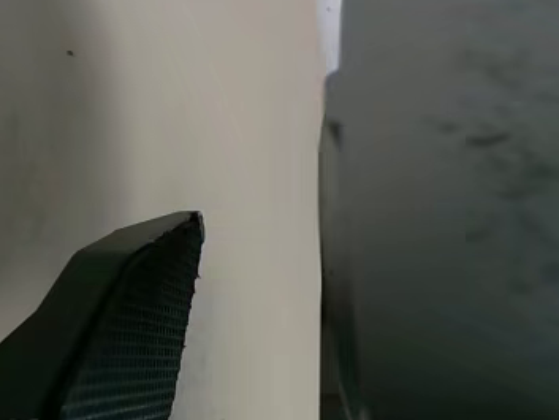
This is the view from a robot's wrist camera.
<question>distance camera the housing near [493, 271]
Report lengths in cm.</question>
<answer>6.6cm.</answer>
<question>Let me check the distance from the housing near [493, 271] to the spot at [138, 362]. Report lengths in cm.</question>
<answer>4.4cm.</answer>
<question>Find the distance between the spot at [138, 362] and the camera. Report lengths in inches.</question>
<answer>3.1in.</answer>
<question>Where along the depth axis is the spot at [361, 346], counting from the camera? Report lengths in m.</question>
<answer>0.068m.</answer>
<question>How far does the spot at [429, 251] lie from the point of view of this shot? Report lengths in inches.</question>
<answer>2.7in.</answer>
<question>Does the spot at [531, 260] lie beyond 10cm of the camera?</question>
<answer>No.</answer>
